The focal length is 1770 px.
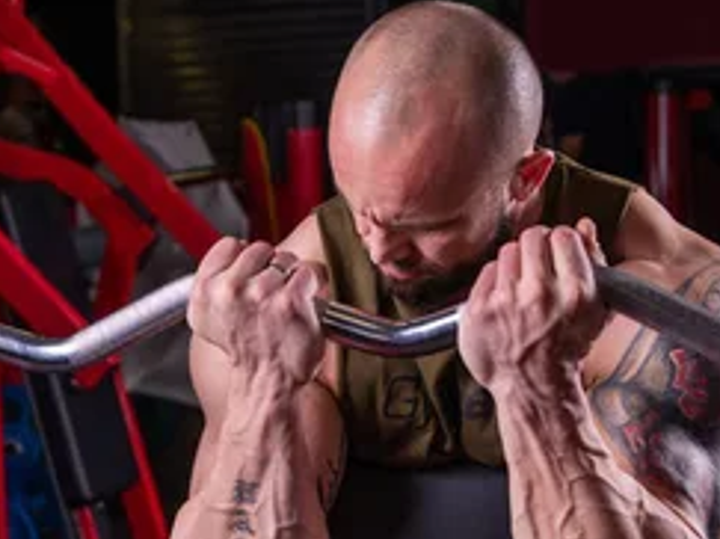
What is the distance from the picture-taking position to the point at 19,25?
2.93 m

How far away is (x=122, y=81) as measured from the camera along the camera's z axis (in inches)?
377

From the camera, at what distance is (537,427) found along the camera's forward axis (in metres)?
0.86

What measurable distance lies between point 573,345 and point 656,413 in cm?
20

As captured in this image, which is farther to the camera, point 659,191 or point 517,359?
point 659,191

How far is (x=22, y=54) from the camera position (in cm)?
287

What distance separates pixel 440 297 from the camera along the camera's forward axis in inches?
41.2

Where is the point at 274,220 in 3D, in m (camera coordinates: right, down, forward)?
(-0.22, -0.12, 4.51)

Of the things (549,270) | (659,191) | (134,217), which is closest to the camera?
(549,270)

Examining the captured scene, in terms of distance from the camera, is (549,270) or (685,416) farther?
(685,416)

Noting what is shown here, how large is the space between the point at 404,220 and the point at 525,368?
0.17 m

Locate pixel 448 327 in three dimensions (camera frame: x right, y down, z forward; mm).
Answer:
(41, 27, 842)

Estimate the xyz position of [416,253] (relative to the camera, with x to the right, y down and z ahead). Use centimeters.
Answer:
(3, -1, 100)

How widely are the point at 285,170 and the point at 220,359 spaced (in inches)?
139

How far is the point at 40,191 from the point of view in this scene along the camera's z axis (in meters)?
2.91

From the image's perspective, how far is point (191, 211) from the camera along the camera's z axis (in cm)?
284

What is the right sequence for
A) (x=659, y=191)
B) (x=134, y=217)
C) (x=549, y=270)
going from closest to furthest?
(x=549, y=270) → (x=134, y=217) → (x=659, y=191)

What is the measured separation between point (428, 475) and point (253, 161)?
3646 mm

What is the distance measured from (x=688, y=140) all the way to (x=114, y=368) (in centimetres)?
429

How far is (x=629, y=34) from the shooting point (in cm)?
881

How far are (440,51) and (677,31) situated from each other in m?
8.02

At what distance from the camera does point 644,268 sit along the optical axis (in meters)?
1.09

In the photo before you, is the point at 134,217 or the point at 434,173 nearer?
the point at 434,173
